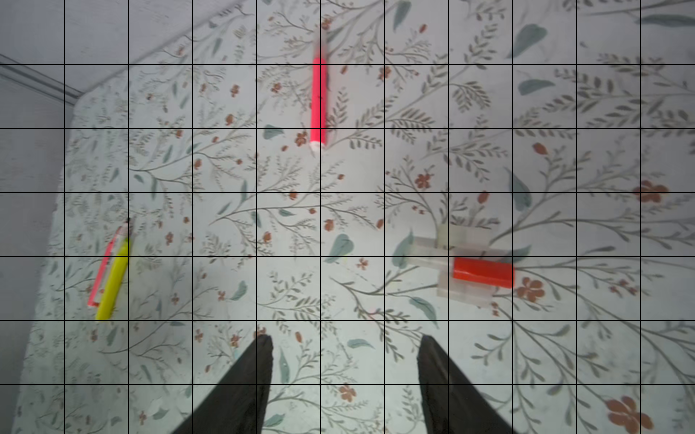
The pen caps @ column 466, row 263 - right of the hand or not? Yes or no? yes
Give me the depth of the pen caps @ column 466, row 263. 177 millimetres
